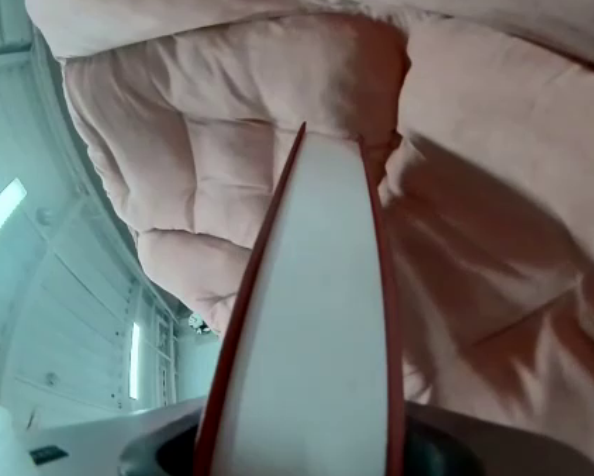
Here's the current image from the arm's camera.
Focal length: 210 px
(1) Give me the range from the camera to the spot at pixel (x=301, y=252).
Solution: roughly 0.097 meters
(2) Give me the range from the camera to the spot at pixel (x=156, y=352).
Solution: roughly 3.376 meters
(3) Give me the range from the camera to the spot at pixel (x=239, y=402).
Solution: roughly 0.057 meters
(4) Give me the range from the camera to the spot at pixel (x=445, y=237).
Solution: roughly 0.163 meters
